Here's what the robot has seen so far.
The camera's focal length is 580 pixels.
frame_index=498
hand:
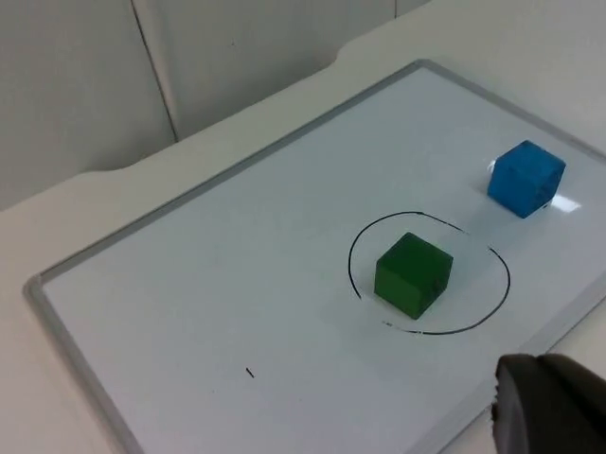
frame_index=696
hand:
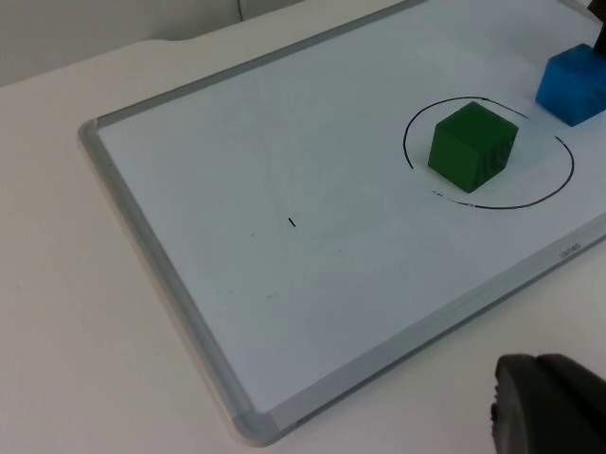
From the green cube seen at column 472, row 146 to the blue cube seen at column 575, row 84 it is 6 in.
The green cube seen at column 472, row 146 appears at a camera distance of 19 in.
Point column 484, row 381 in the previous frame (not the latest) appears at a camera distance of 19 in.
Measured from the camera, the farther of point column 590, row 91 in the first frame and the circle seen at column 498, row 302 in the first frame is point column 590, row 91 in the first frame.
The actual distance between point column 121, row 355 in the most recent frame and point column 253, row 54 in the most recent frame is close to 16 in.
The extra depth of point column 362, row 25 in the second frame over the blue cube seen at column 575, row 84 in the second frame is 6 in.
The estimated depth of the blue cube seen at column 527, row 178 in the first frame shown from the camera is 23 in.
